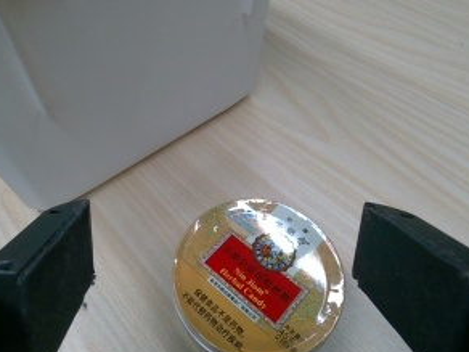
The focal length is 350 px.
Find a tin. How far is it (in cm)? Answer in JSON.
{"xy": [259, 270], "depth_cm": 14.1}
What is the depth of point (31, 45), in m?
0.115
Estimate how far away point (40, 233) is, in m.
0.077
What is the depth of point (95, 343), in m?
0.151
